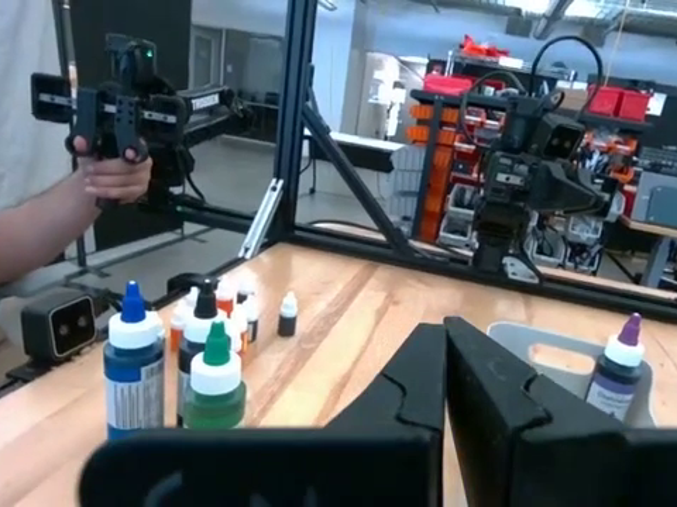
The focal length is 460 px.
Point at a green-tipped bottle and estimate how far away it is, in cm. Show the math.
Position in the image: (216, 393)
Opposite edges: (191, 375), (241, 375)
Apparent size = 241 - 191 = 50 px
Physical size: about 2.7 cm
Depth = focal length * physical size / apparent size = 460 * 2.7 / 50 = 24.8 cm
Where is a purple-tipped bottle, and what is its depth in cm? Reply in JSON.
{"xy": [614, 380], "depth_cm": 36.2}
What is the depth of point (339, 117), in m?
4.999
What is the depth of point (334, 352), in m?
0.476
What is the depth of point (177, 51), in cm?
284.9
